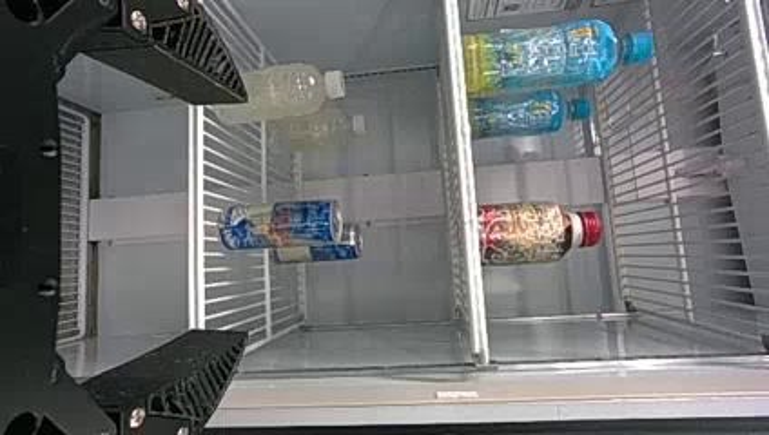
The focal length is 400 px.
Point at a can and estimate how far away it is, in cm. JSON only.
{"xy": [305, 220], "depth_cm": 44.6}
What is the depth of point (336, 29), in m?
0.597
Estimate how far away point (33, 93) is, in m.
0.076
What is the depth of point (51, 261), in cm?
7.8
